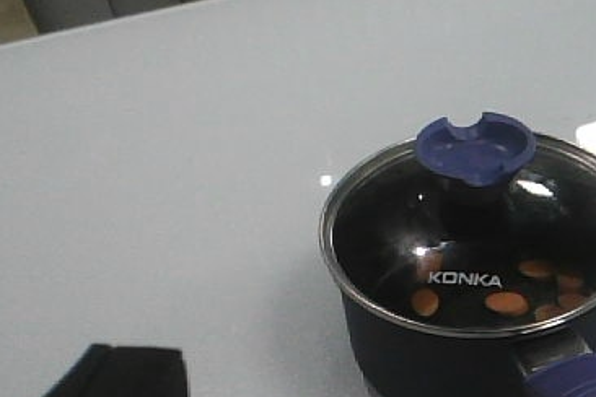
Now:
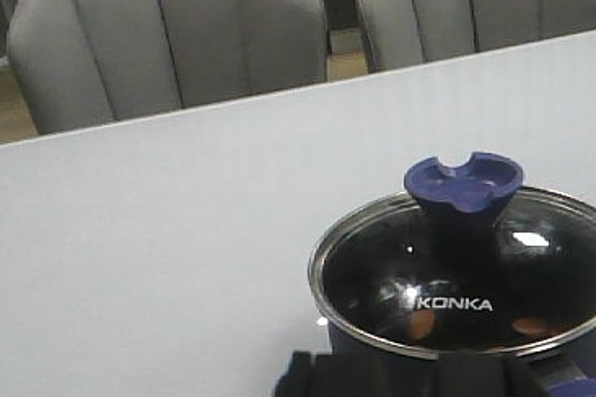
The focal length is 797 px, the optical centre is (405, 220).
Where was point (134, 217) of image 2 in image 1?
[138, 134]
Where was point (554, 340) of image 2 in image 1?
[561, 318]
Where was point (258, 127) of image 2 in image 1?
[258, 27]
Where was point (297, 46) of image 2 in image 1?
out of view
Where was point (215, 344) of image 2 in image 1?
[229, 280]
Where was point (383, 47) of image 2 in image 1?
out of view
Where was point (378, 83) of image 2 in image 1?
out of view
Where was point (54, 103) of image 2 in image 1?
out of view
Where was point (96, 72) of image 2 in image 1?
out of view
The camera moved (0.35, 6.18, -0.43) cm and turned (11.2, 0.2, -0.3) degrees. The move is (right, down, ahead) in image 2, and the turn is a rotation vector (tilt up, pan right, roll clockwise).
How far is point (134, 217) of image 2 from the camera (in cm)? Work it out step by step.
In image 1: (138, 134)
Lens distortion: small
With the camera's turn undone = (138, 134) rotated by (-11.2, -0.2, 0.3) degrees = (135, 289)
Disparity in y = 289 − 217 = 72 px
Pixels from centre = 289 − 220 = 69 px
Depth = (focal length × move down − pixels from centre × move ahead) / disparity = (797 × 6.18 − 69 × (-0.43)) / 72 = (4925.46 − (-29.67)) / 72 = 4955.13 / 72 = 68.8 cm
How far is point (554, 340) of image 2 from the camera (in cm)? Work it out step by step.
In image 1: (561, 318)
Lens distortion: small
With the camera's turn undone = (561, 318) rotated by (-11.2, -0.2, 0.3) degrees = (564, 483)
Disparity in y = 483 − 340 = 143 px
Pixels from centre = 483 − 220 = 263 px
Depth = (focal length × move down − pixels from centre × move ahead) / disparity = (797 × 6.18 − 263 × (-0.43)) / 143 = (4925.46 − (-113.09)) / 143 = 5038.55 / 143 = 35.2 cm
